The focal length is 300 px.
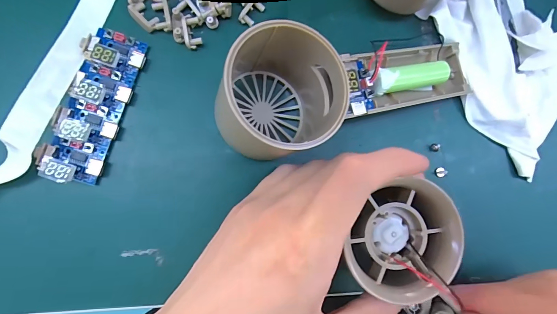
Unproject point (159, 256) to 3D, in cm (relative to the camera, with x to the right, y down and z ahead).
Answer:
(-6.8, 5.7, 17.4)

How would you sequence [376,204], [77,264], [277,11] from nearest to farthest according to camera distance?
[376,204] → [77,264] → [277,11]

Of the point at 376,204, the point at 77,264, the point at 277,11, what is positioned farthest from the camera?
the point at 277,11

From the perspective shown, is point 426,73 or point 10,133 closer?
point 10,133

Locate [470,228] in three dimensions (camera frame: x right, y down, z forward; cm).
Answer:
(12.7, 4.7, 20.0)

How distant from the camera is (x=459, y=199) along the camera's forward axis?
20.0cm

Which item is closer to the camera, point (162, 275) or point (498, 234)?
point (162, 275)

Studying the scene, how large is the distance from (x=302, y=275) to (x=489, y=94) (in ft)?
0.574

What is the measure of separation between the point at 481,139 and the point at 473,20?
3.09 inches

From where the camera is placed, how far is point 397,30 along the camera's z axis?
0.688 feet

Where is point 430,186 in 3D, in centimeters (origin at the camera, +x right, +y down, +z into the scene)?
(7.1, 1.4, 14.3)

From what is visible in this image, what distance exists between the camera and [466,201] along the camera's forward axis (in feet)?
0.656

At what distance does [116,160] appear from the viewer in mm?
178

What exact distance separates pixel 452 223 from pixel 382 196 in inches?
1.39

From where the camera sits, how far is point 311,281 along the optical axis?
4.68 inches

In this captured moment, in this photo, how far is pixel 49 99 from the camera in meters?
0.155

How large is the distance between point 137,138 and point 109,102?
0.081 feet

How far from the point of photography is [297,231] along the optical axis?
0.124 meters

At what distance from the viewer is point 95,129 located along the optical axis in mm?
170

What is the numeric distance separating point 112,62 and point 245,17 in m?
0.081

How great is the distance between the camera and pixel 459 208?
20.0cm

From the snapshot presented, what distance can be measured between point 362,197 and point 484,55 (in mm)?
151
